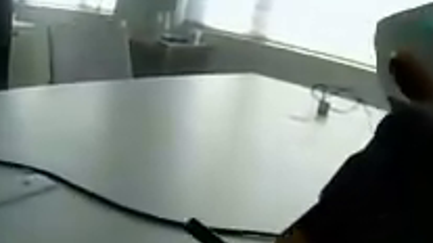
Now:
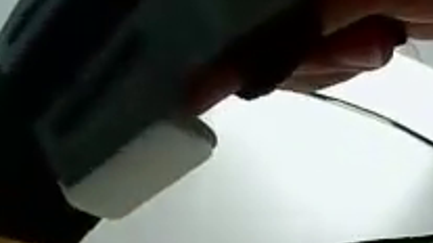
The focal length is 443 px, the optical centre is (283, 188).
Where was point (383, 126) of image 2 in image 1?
out of view
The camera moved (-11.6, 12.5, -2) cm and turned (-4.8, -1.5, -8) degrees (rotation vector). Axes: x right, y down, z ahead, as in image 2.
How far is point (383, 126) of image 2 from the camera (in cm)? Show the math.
Match in image 1: out of view, so can't triangulate
Estimated depth ≈ 60.0 cm
